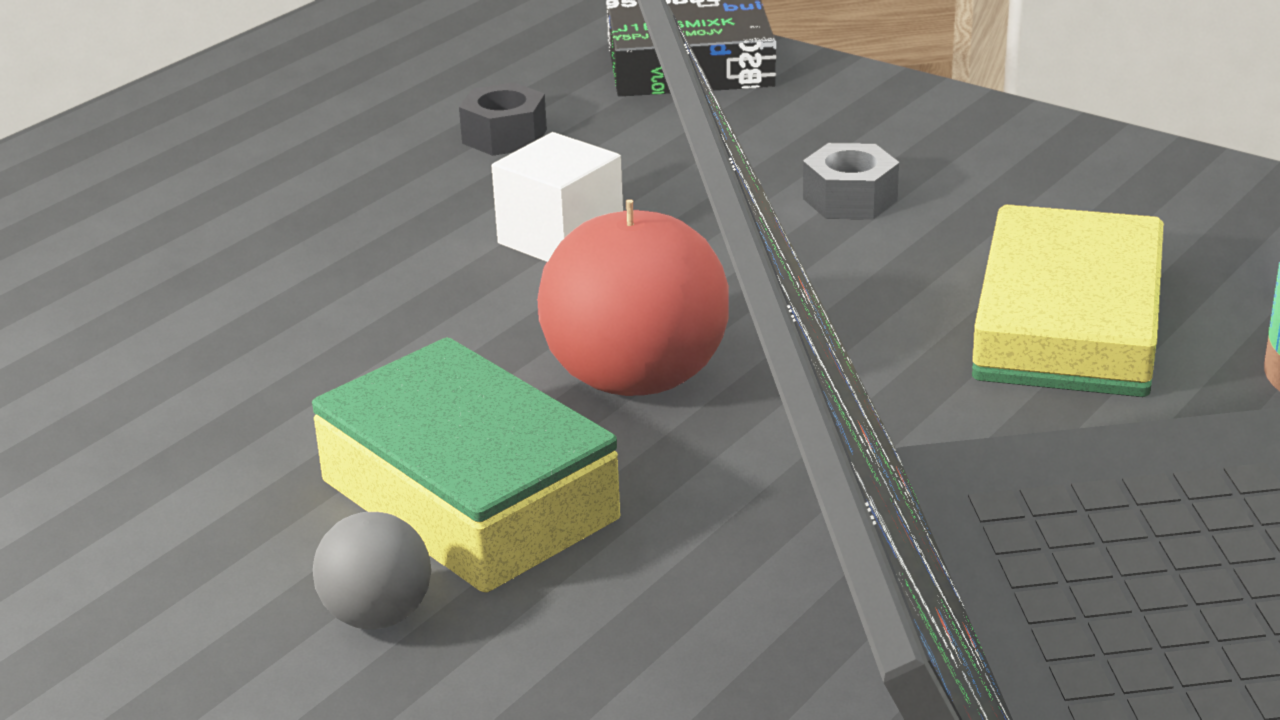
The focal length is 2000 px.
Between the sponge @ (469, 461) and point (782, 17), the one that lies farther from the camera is point (782, 17).
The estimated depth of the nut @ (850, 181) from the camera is 36.0 inches.
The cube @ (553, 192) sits 34.5 inches from the camera.
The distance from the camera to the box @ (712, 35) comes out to 41.3 inches.
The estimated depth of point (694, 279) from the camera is 30.2 inches.
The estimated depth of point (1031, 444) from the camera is 29.2 inches.
